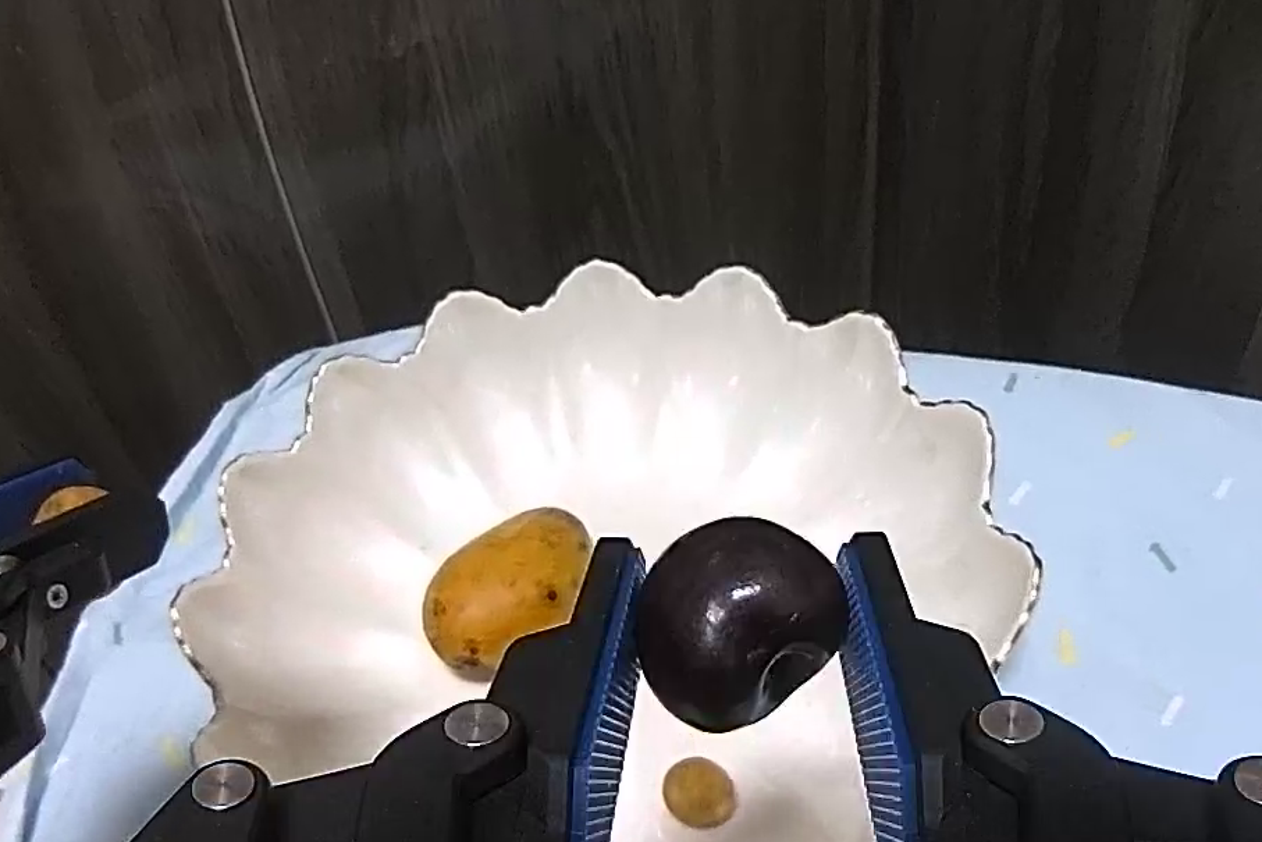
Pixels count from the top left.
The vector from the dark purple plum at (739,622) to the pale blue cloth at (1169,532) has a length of 290 millimeters.
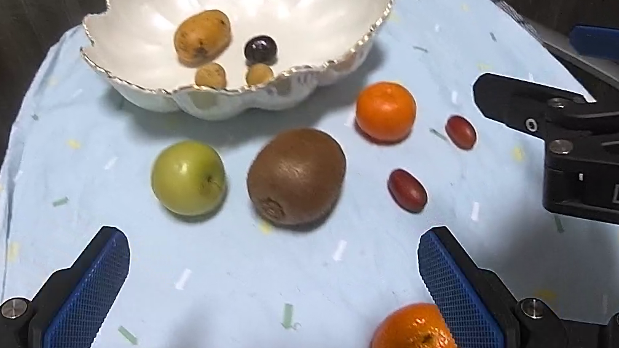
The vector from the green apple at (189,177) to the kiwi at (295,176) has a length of 64 millimeters.
